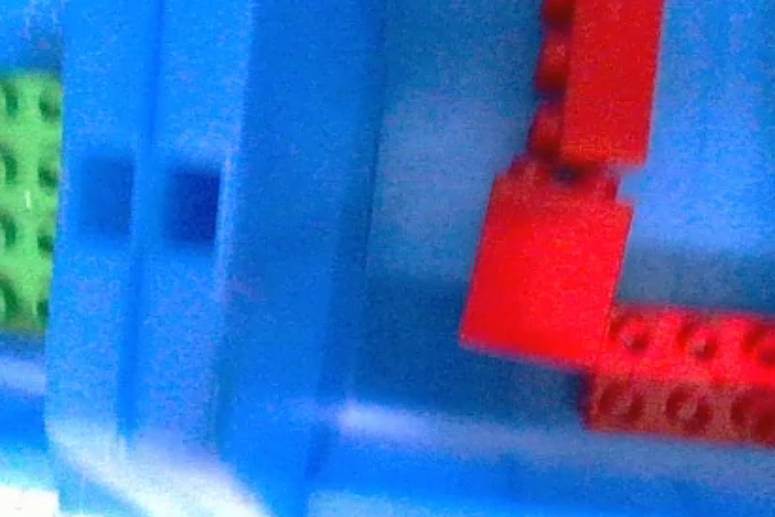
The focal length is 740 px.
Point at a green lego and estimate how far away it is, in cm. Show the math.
Position in the image: (12, 106)
Edge pixels: (15, 74), (15, 328)
Size in the image = 328 - 74 = 254 px
True size ≈ 6.2 cm
Depth = focal length · true size / size in the image = 740 · 6.2 / 254 = 18.1 cm
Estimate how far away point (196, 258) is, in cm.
9.0
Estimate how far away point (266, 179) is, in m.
0.100
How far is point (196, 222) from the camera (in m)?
0.090
